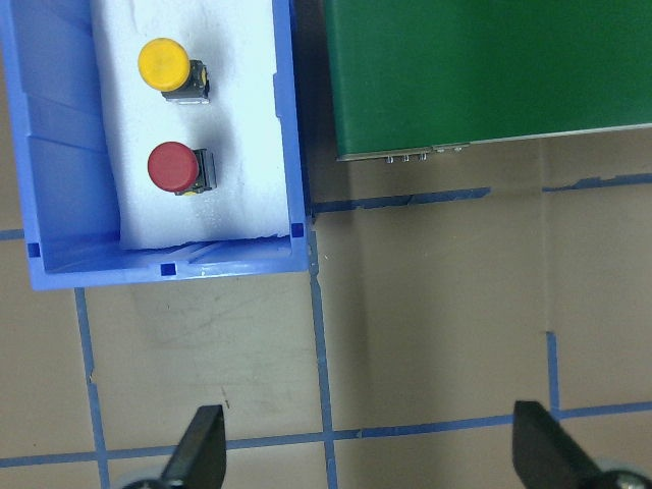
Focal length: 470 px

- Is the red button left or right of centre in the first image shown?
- Left.
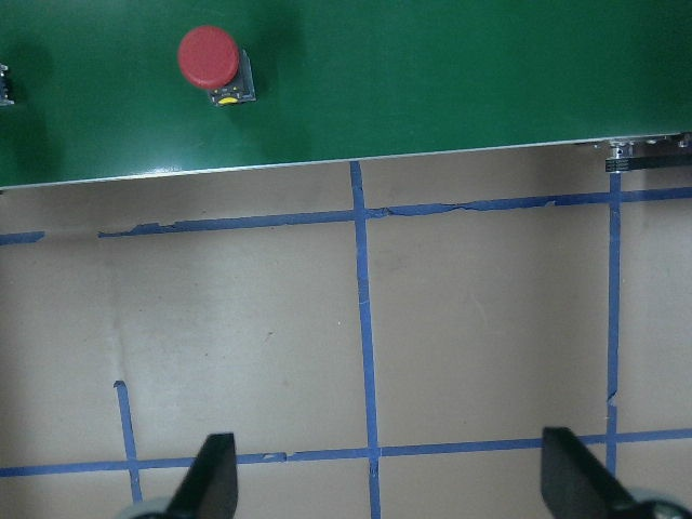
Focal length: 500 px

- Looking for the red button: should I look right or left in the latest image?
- Left.
